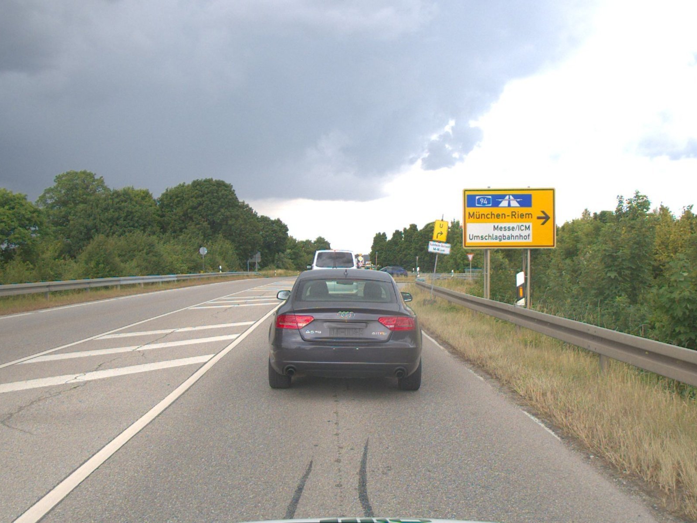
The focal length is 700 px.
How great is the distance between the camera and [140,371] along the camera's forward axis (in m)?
9.68

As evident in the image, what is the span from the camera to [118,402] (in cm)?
756

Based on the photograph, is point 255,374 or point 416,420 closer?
point 416,420

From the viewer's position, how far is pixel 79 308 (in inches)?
853

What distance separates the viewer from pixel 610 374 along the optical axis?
24.7 ft

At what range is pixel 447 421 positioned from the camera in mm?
6889

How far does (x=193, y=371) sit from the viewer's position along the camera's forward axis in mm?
9677

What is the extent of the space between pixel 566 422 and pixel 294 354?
2.75 meters

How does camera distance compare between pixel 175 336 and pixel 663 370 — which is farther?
pixel 175 336

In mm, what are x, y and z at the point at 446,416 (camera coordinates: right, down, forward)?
(980, 1469, 7032)

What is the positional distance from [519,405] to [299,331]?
2476 millimetres

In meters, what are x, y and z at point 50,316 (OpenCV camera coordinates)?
(-8.03, 1.41, 18.83)

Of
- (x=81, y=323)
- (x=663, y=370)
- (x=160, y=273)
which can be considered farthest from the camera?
(x=160, y=273)

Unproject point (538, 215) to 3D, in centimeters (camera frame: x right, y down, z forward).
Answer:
(494, -115, 1839)

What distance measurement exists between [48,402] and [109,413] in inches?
38.9

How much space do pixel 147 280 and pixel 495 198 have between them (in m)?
22.6

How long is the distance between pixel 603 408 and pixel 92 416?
4866 mm

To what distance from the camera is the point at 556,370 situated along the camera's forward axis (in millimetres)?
8613

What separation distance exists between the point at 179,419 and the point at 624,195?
34.4 metres

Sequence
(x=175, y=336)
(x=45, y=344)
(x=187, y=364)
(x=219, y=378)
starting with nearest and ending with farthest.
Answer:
(x=219, y=378) < (x=187, y=364) < (x=45, y=344) < (x=175, y=336)

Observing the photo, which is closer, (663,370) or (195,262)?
(663,370)

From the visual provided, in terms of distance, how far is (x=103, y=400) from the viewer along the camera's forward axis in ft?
25.0

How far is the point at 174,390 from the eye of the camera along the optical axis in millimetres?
8312
